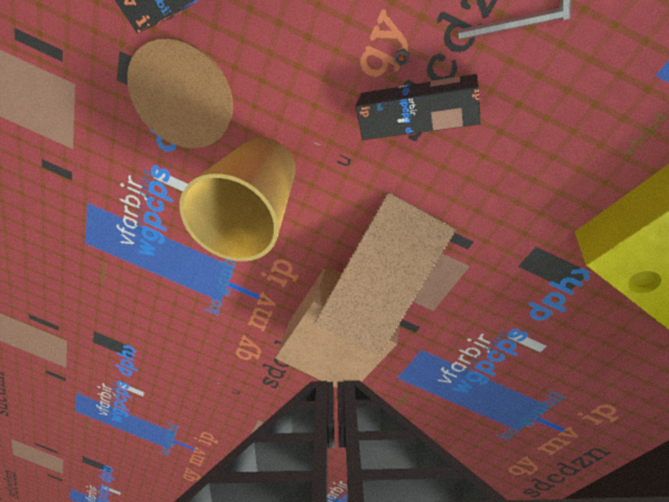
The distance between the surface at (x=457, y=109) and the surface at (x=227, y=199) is 19.2 centimeters.
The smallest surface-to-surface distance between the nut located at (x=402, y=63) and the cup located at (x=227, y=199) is 11.1 centimeters.
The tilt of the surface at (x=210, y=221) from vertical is 7°.
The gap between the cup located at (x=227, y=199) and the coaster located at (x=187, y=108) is 1.6 centimeters.
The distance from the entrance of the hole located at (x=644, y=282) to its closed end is 0.9 centimeters.
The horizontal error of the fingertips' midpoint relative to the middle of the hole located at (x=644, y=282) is 21.9 centimeters.
